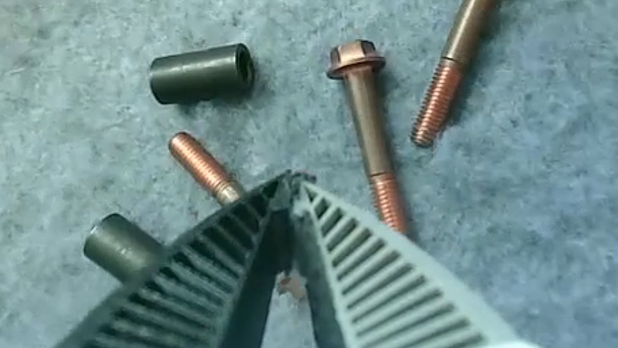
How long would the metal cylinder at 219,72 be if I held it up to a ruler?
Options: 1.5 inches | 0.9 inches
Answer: 1.5 inches
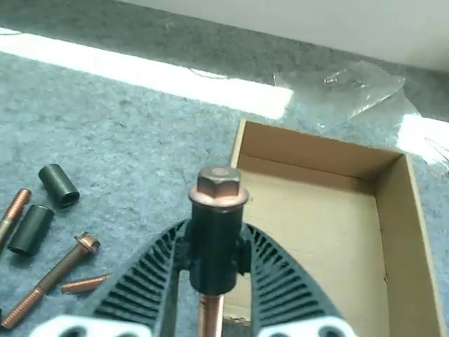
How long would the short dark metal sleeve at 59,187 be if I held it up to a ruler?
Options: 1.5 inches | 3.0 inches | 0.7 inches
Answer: 1.5 inches
